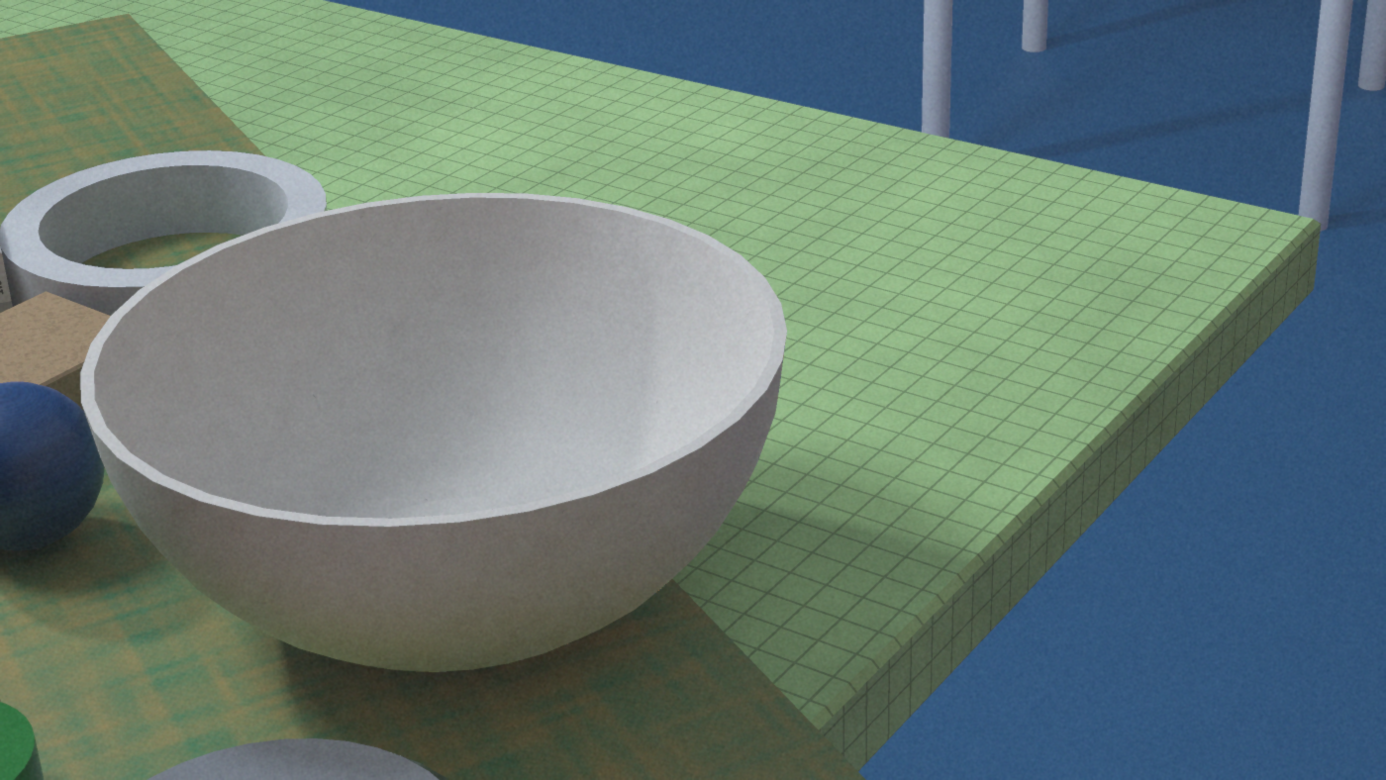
Which one's nearer, the spot at (436, 666) or the spot at (400, 262)?
(A) the spot at (400, 262) (B) the spot at (436, 666)
B
Is the spot at (784, 90) farther from the camera than the bowl at pixel (439, 419), or is it the other way around?
(A) the spot at (784, 90) (B) the bowl at pixel (439, 419)
A
How far off is the spot at (632, 416) from whoever took this picture?
(A) 23.3 inches (B) 16.1 inches
A
How far away does the spot at (973, 660) sit from the point where this was shot?
(A) 63.1 inches (B) 21.2 inches (C) 36.6 inches (D) 12.3 inches
A
How far does the camera sit from the spot at (217, 501)?
(A) 5.8 inches (B) 18.6 inches (C) 10.3 inches (D) 3.2 inches
B
Find the distance between the spot at (1137, 425) and the camera.
(A) 12.4 inches (B) 25.2 inches (C) 6.1 inches
B
Determine the distance from the bowl at pixel (439, 419) to the spot at (784, 90).
(A) 207.9 inches (B) 127.3 inches (C) 78.0 inches
C
